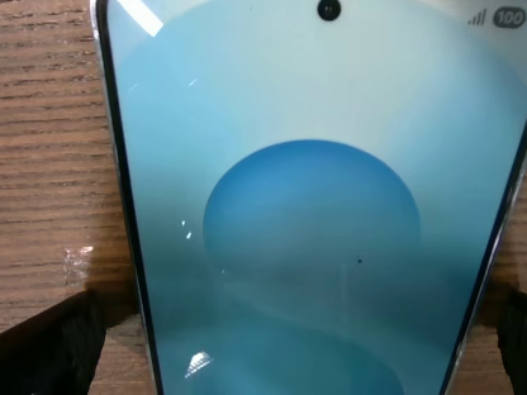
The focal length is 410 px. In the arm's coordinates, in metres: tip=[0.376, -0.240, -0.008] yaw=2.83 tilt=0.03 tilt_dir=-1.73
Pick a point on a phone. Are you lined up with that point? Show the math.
Phone: at (326, 91)
Spot straight below the gripper: (301, 313)
Error right in the image ≈ 0.004 m
Error up in the image ≈ 0.054 m
Image right, in the arm's axes = (cos(yaw), sin(yaw)) = (cos(2.83), sin(2.83)) = (-0.952, 0.307)
Image up, in the arm's axes = (-sin(yaw), cos(yaw)) = (-0.307, -0.952)
Move = error right × image right + error up × image up = 0.004 × (-0.952, 0.307) + 0.054 × (-0.307, -0.952) = (-0.020, -0.050) m
New position = tip + move = (0.376, -0.240) + (-0.020, -0.050) = (0.356, -0.290) m
Distance to move = √((-0.020)² + (-0.050)²) = 0.054 m
Lined up (within 0.02 m)? 0.054 ≥ 0.02, so no
